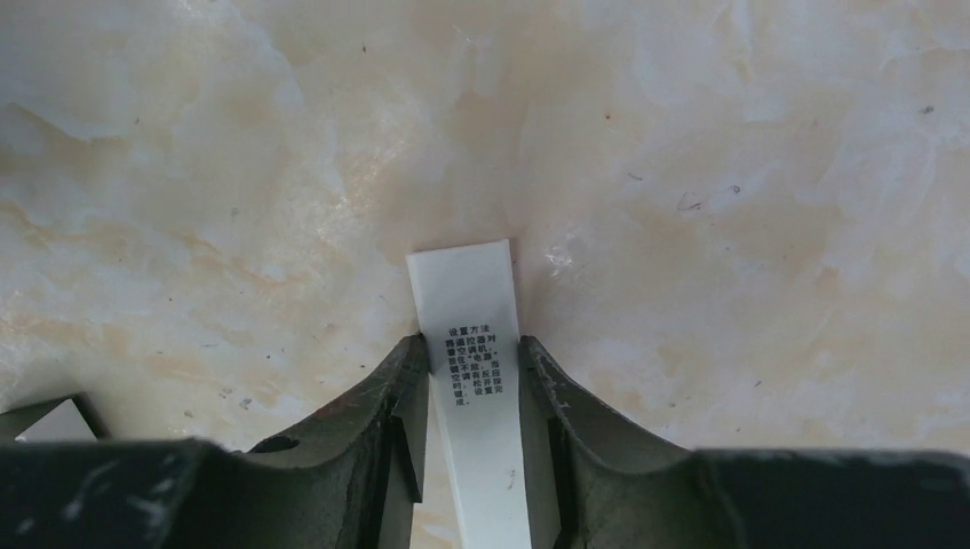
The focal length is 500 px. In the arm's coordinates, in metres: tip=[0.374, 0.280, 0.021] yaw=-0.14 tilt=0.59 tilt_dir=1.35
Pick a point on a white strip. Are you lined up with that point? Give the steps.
White strip: pixel (462, 286)
Where the gripper would land: (472, 345)
Error right in the picture ~ -0.003 m
Error up in the picture ~ 0.019 m
Picture right, in the arm's axes = (cos(yaw), sin(yaw)) = (cos(-0.14), sin(-0.14)) = (0.990, -0.140)
Picture up, in the arm's axes = (-sin(yaw), cos(yaw)) = (0.140, 0.990)
Move = error right * picture right + error up * picture up = -0.003 * (0.990, -0.140) + 0.019 * (0.140, 0.990) = (0.000, 0.019) m
Target = tip + move = (0.374, 0.280) + (0.000, 0.019) = (0.374, 0.299) m
Distance to move = sqrt(0.000**2 + 0.019**2) = 0.019 m
Lined up (within 0.02 m)? 0.019 < 0.02, so yes
